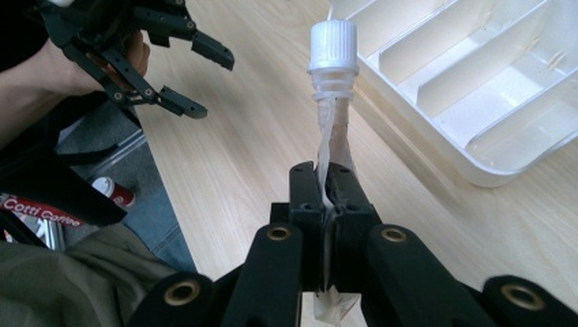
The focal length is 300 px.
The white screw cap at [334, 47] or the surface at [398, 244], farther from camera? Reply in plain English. Comparing the white screw cap at [334, 47] with the surface at [398, 244], the object at greater depth is the white screw cap at [334, 47].
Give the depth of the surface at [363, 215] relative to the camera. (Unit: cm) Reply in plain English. From the viewpoint of this photo, the surface at [363, 215] is 7.4 centimeters away.
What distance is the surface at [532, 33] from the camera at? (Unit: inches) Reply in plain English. In this image, the depth of the surface at [532, 33] is roughly 9.6 inches.
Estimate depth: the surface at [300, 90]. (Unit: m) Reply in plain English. Relative to the camera, the surface at [300, 90] sits at a depth of 0.337 meters.
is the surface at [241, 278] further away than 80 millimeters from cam no
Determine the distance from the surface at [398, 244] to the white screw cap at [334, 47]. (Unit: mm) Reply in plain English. The Euclidean distance from the surface at [398, 244] to the white screw cap at [334, 47] measures 70 millimeters.
